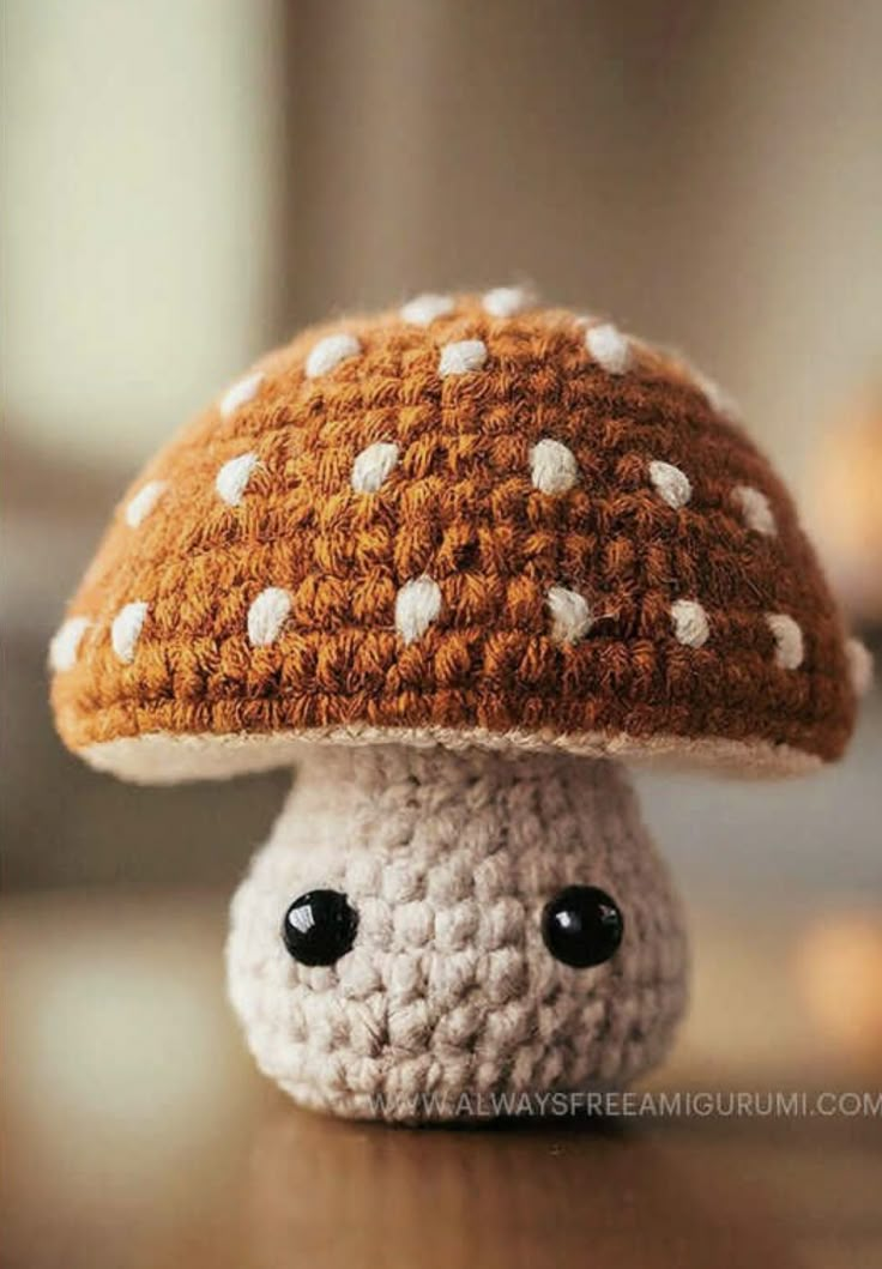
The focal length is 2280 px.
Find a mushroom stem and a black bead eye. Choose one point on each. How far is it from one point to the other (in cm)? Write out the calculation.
Mushroom stem: pixel (453, 931), depth ~ 26.5 cm
Black bead eye: pixel (581, 926), depth ~ 26.7 cm
Gap in the image plane ~ 1.5 cm
Depth gap = 26.7 - 26.5 = 0.2 cm
Distance = sqrt(gap in the image plane**2 + depth gap**2) = sqrt(1.5**2 + 0.2**2) = 1.5 cm
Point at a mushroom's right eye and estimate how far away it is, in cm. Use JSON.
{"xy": [319, 926], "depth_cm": 26.9}
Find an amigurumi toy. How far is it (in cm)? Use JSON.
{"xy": [457, 682], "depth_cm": 24.5}
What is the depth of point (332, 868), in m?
0.274
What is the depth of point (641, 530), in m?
0.256
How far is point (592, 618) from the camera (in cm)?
24.9
